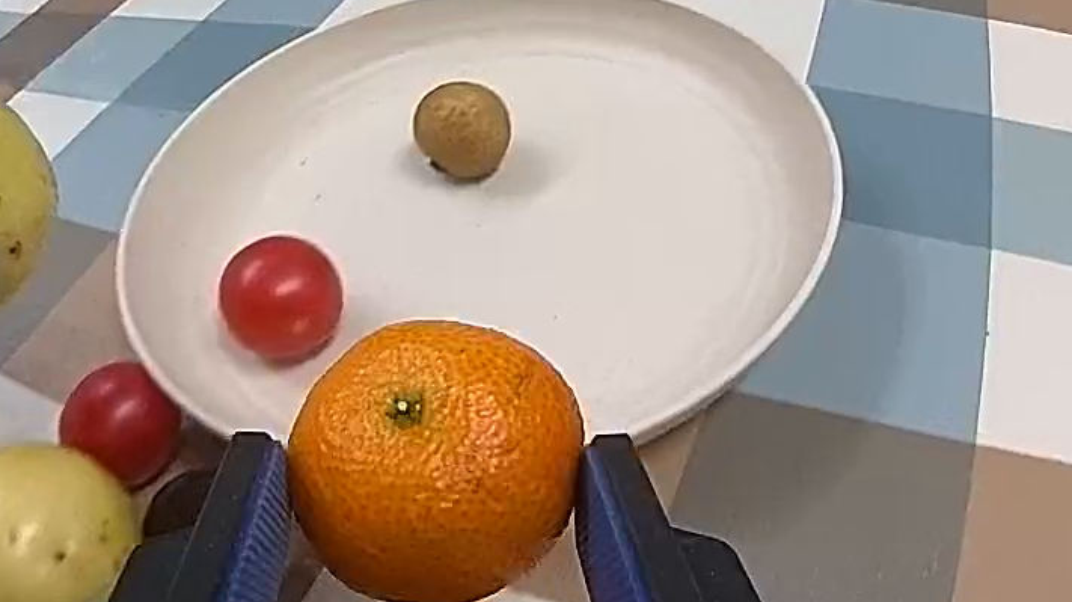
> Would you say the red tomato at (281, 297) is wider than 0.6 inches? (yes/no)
Yes
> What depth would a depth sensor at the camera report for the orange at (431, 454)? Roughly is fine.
5 inches
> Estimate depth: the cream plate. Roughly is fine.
11 inches
